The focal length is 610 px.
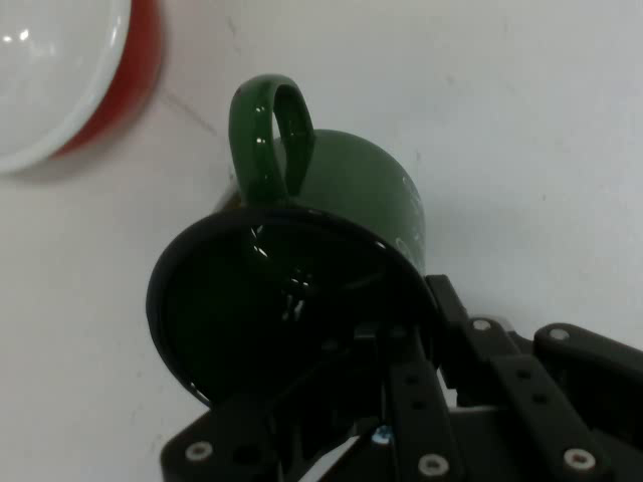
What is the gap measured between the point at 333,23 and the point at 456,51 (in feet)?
0.214

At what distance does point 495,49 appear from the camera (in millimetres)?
290

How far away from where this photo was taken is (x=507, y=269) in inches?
11.34

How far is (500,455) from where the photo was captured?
106 millimetres

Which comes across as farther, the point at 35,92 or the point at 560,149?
the point at 35,92

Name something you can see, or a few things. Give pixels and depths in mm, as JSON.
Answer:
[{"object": "bowl", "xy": [61, 69], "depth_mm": 345}]

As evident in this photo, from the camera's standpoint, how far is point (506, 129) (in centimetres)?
28.9

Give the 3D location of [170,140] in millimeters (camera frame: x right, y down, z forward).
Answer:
(-85, -57, 343)

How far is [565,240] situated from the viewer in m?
0.280

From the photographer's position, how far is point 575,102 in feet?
0.918

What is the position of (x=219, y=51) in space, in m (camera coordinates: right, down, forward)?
(-0.056, -0.103, 0.333)

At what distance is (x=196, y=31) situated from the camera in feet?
1.107

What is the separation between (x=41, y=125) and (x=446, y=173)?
212 mm

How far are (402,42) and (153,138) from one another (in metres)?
0.148

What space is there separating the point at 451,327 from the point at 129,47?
25.5cm

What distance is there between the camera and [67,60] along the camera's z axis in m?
0.345

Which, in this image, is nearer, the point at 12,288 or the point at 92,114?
the point at 92,114
